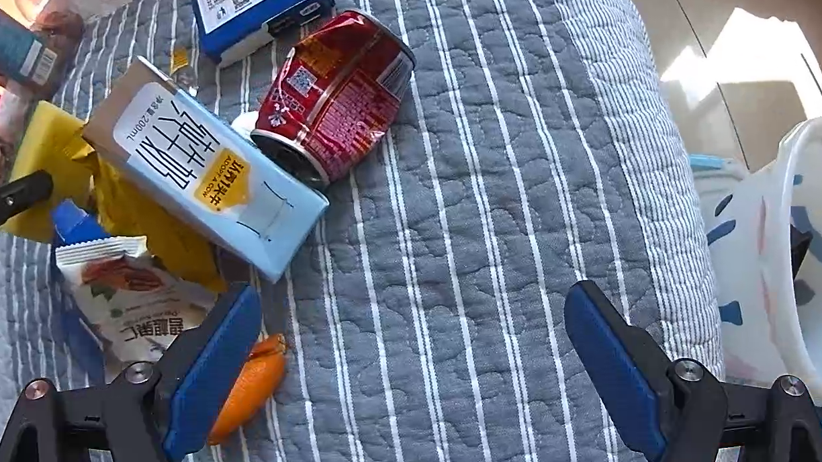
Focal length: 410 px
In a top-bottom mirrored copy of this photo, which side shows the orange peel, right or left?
left
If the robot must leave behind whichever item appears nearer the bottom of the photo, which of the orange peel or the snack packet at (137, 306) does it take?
the snack packet
